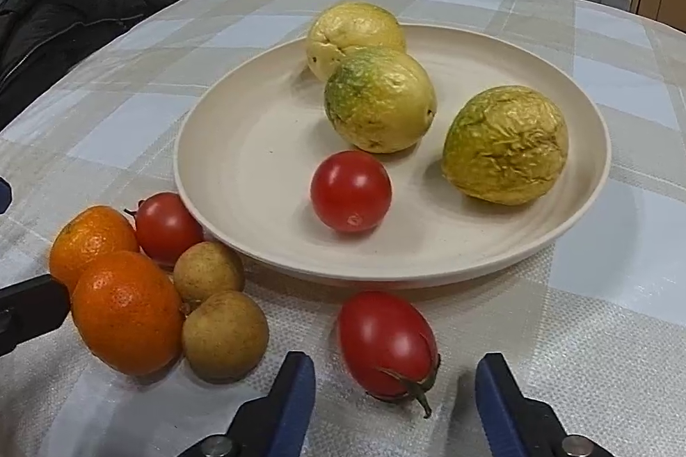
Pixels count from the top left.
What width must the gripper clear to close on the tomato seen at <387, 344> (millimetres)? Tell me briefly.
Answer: Looks like 26 millimetres.
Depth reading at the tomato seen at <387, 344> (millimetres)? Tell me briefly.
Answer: Roughly 112 millimetres.
